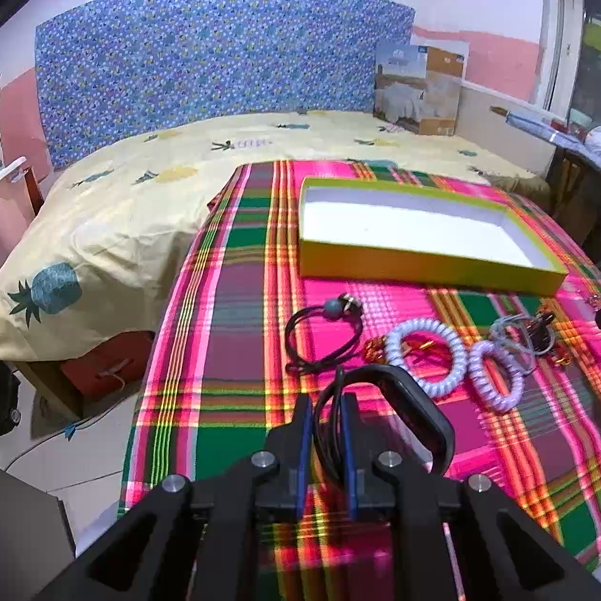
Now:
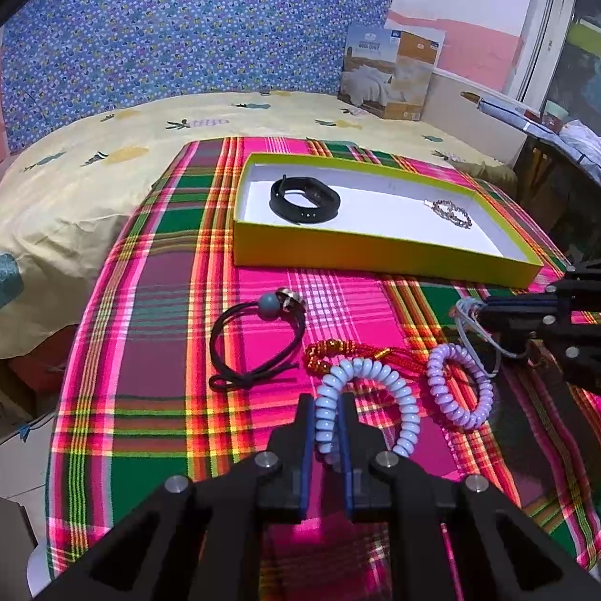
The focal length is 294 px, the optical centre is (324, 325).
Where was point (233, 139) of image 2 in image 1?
[283, 163]
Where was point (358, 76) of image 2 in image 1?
[391, 94]
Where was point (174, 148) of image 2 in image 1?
[224, 169]
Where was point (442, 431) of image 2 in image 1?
[476, 412]
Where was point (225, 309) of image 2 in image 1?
[295, 311]
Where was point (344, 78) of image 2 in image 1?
[378, 96]
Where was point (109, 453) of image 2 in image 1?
[196, 424]
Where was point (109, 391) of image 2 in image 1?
[196, 374]
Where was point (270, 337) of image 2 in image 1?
[333, 334]
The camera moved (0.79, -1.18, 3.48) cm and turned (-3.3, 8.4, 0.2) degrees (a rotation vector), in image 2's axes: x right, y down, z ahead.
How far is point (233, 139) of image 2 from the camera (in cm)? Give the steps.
Same point in image 1: (283, 163)
Lens distortion: too large to triangulate
Estimated depth ≈ 36.0 cm
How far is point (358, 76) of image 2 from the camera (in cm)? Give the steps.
Same point in image 1: (391, 94)
Lens distortion: too large to triangulate
Estimated depth ≈ 112.3 cm
